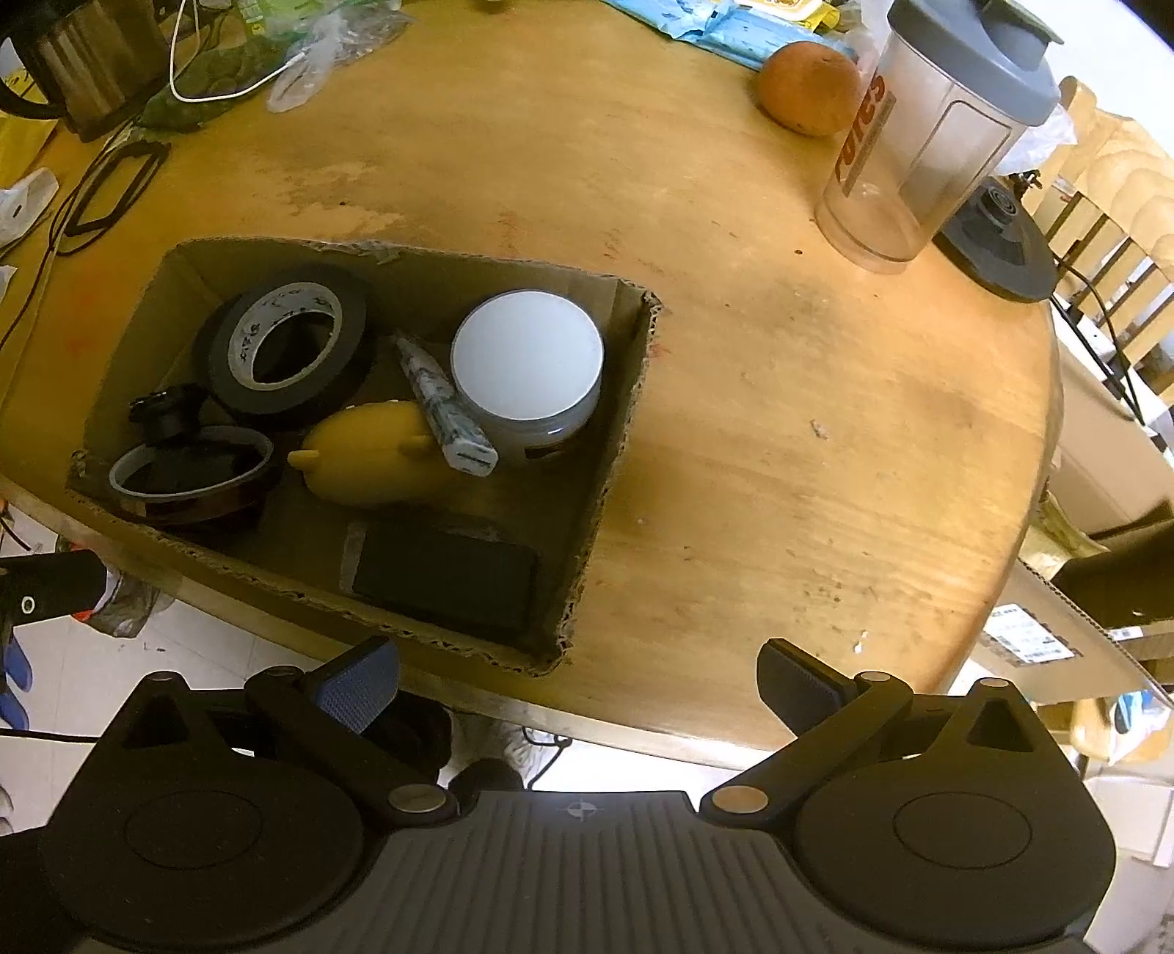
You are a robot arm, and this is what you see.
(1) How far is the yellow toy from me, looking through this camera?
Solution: 18.9 centimetres
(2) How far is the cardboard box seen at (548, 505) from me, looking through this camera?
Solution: 23.6 centimetres
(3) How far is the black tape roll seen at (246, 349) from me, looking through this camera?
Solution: 19.4 centimetres
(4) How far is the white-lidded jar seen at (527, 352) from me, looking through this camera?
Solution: 18.6 centimetres
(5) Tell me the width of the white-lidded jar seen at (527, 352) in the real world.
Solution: 5.3 centimetres
